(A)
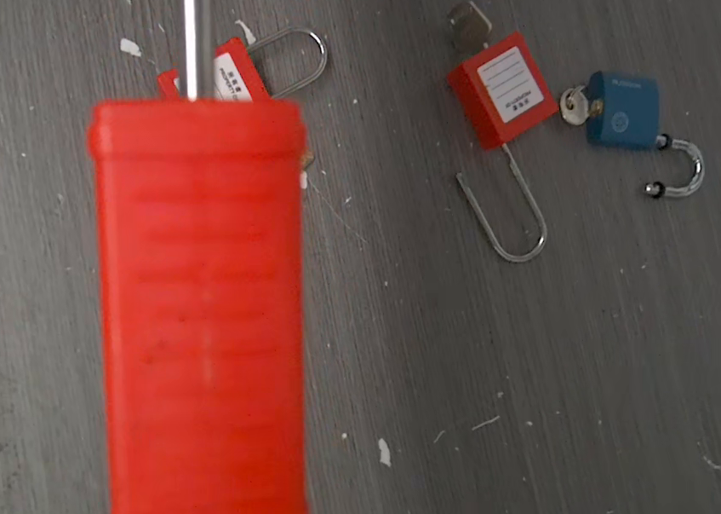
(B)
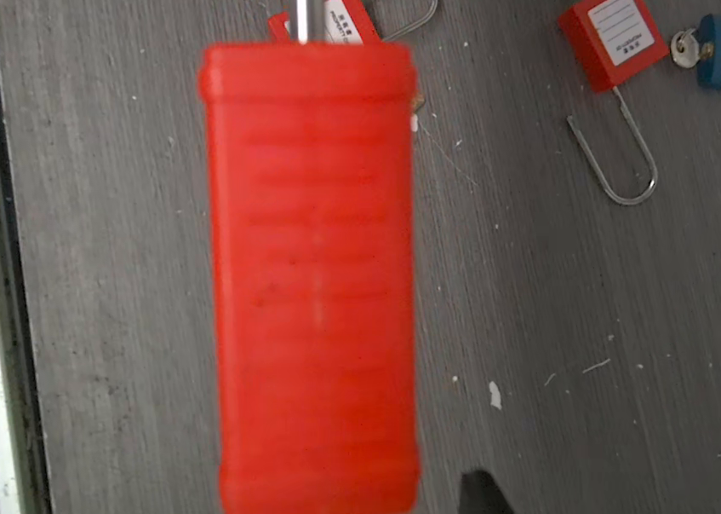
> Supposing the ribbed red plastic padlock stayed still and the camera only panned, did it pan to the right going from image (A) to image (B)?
No
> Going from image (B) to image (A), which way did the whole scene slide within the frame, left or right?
Left
